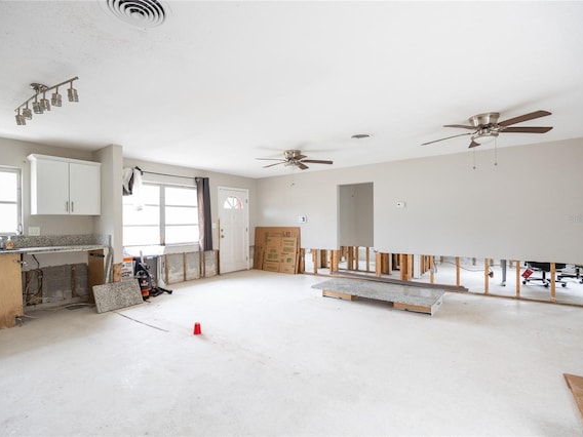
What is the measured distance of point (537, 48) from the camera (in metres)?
2.17

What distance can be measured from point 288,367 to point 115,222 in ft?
11.8

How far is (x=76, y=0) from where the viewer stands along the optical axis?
5.01 ft

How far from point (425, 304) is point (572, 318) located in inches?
78.6

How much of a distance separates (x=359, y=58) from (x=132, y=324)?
3961 millimetres

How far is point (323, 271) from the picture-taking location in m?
7.49

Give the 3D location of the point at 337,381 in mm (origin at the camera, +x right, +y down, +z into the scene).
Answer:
(381, 1382, 2472)

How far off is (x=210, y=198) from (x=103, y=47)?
16.6ft

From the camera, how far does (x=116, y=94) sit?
2724 mm

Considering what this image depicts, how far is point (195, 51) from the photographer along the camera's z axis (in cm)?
207

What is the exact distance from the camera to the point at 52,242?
4424 millimetres

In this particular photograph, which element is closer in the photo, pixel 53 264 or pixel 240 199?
pixel 53 264

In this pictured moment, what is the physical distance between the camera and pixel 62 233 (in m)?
4.54

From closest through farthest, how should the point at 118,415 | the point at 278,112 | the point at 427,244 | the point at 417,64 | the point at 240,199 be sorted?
the point at 118,415 < the point at 417,64 < the point at 278,112 < the point at 427,244 < the point at 240,199

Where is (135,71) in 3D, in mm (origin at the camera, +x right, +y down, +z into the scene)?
(-1282, -1210, 2310)

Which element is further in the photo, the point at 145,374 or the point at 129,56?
the point at 145,374

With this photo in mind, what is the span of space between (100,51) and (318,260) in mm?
6561

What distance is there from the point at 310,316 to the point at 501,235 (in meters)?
3.75

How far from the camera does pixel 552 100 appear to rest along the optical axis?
312 cm

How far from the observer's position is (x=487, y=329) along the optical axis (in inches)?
147

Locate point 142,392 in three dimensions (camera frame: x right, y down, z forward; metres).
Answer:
(-1.19, 1.38, 2.23)

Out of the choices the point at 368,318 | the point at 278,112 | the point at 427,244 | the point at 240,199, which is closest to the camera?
the point at 278,112

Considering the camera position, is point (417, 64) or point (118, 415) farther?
point (417, 64)
